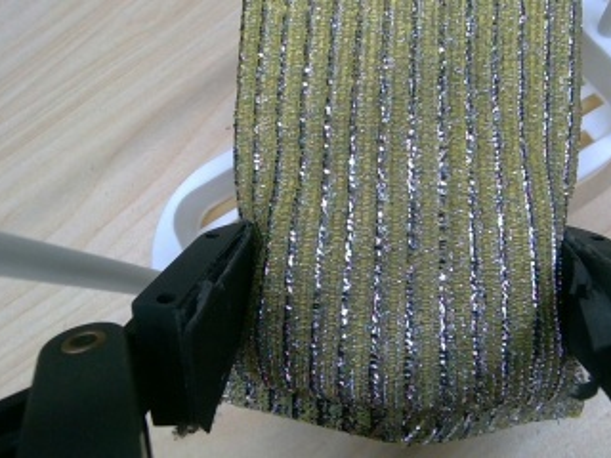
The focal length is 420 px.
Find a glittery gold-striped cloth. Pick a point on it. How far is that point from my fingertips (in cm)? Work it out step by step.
Where the fingertips would meet: at (398, 256), depth ~ 11.4 cm
Glittery gold-striped cloth: at (409, 102), depth ~ 8.7 cm
Forward = object depth - fingertip depth = 8.7 - 11.4 = -2.7 cm
Right of the fingertips ~ 0.0 cm
Down from the fingertips ~ -3.4 cm
Total distance = sqrt(forward**2 + right**2 + down**2) = sqrt((-2.7)**2 + 0.0**2 + (-3.4)**2) = 4.3 cm
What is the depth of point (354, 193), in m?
0.086
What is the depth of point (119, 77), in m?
0.182
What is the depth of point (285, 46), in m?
0.090
